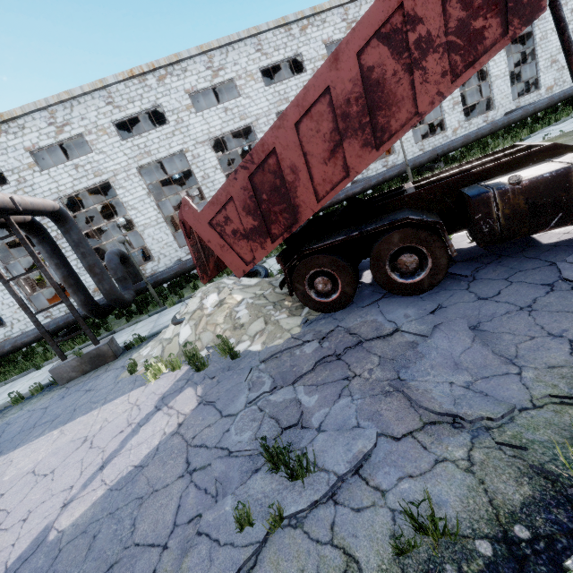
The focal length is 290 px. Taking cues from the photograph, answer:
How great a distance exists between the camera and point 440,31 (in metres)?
3.45

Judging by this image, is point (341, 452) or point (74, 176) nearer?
point (341, 452)

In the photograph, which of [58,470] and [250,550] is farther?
[58,470]

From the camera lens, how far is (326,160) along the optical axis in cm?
447

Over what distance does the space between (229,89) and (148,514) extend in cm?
2491

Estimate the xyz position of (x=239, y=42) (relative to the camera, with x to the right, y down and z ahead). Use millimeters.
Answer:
(-2715, -14091, 16547)

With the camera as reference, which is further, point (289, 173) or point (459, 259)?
point (459, 259)

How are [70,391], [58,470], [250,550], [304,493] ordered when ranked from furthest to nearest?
[70,391], [58,470], [304,493], [250,550]

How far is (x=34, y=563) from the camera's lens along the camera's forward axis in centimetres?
322

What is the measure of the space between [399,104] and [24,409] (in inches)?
446

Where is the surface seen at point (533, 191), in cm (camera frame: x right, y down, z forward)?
(326, -126, 379)

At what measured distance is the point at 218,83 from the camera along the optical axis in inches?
661

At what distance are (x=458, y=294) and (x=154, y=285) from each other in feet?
43.2

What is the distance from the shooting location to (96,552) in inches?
119

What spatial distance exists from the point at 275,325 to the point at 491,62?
27069 millimetres

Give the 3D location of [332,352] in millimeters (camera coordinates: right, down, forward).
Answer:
(716, 1022, 4449)

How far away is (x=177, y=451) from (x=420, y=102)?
5737mm

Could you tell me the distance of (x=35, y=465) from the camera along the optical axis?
16.7 feet

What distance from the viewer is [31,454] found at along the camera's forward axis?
18.0 ft

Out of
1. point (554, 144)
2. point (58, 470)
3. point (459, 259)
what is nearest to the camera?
point (554, 144)

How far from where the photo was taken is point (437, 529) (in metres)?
2.01

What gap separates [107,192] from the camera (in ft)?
105

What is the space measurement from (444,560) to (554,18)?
6.70 m
